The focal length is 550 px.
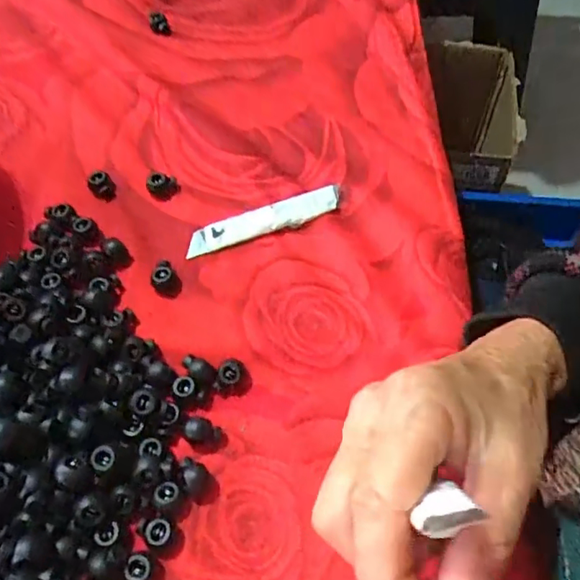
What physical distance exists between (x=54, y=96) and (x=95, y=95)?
0.032 metres

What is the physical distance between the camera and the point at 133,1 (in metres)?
0.487

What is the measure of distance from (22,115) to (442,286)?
0.329m

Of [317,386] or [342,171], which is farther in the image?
[342,171]

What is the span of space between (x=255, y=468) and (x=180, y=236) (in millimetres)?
154

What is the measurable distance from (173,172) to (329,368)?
0.177 m

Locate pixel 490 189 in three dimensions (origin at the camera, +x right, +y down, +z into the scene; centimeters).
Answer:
(26.1, -13.1, 72.0)

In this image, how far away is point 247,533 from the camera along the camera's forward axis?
0.877 ft

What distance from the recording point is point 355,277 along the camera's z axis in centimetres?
33.2

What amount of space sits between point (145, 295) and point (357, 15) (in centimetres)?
30.1

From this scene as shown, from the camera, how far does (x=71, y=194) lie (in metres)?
0.375

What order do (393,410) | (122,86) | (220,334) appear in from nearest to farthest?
(393,410) < (220,334) < (122,86)

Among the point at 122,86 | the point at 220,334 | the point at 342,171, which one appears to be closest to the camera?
the point at 220,334

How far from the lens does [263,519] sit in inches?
10.61

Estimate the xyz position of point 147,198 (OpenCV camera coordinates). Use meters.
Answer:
(-0.094, -0.060, 0.367)

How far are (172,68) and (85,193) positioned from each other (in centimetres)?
13.2

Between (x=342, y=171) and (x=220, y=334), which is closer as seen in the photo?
(x=220, y=334)

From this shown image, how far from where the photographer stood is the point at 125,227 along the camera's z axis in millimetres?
356

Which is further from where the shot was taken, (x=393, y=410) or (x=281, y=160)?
(x=281, y=160)

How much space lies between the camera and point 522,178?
1.054m

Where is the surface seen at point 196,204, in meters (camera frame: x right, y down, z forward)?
(-0.062, -0.057, 0.368)

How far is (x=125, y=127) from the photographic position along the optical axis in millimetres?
401

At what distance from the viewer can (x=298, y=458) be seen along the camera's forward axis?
282mm
